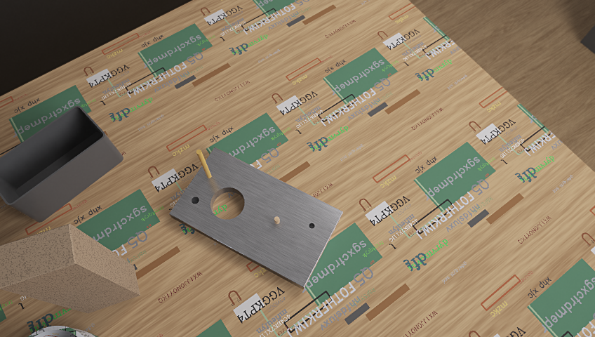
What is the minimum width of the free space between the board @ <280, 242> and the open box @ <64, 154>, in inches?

3.3

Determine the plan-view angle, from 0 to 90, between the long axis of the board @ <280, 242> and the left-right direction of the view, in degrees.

28

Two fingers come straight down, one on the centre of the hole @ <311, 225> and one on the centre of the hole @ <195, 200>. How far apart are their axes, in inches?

4.8

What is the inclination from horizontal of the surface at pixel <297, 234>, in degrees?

0

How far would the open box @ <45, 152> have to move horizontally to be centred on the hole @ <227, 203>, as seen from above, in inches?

6.9

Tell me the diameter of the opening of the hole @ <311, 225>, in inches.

0.2

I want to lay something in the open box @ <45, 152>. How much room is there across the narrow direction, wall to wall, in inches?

1.9

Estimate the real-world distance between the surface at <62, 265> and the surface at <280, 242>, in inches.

7.7

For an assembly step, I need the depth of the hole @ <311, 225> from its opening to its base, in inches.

0.3

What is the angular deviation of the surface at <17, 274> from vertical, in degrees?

90

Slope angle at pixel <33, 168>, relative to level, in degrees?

90

